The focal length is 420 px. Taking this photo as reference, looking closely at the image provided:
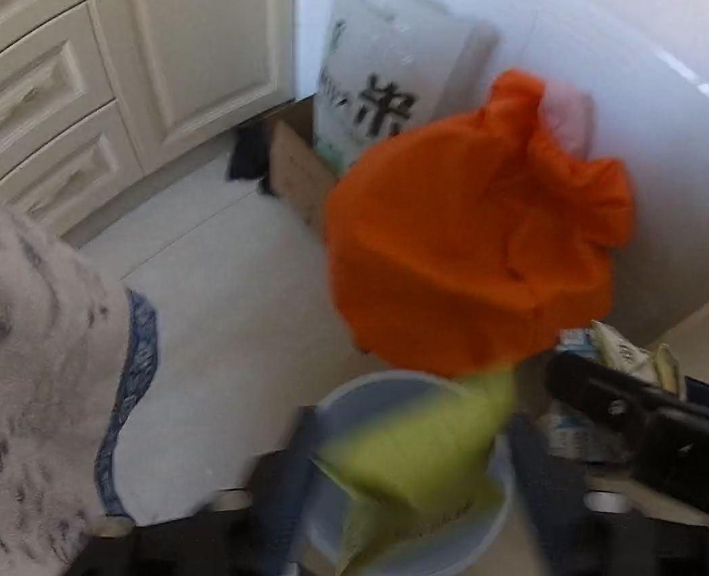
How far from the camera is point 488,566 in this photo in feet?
1.855

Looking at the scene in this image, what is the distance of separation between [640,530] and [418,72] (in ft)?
1.901

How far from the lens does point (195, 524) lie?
0.070m

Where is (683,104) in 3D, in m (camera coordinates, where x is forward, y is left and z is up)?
(0.331, -0.351, 0.214)

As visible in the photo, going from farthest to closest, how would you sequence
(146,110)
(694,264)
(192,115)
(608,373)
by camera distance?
1. (192,115)
2. (146,110)
3. (694,264)
4. (608,373)

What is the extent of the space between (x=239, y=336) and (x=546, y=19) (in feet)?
2.376

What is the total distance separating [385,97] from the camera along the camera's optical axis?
578 millimetres

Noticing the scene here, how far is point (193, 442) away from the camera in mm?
684

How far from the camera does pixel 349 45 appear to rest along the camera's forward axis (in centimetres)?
57.3

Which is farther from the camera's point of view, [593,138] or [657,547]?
[593,138]

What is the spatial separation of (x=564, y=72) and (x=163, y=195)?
34.56 inches

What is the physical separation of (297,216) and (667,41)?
77.7cm

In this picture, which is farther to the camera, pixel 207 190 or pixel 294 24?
pixel 207 190

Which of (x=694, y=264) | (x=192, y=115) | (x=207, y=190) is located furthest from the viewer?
(x=207, y=190)

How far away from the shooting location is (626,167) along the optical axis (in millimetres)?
443

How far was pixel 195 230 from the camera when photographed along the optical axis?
2.948 ft

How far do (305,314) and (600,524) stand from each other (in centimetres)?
76.6

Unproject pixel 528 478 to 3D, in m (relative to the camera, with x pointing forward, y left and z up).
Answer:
(0.082, -0.038, -0.043)

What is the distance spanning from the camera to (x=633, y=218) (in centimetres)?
47.4

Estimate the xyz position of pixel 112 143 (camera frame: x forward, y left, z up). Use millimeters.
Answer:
(745, 510, 301)

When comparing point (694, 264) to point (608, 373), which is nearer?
point (608, 373)

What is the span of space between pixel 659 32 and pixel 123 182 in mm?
995

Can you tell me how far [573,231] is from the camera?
466mm
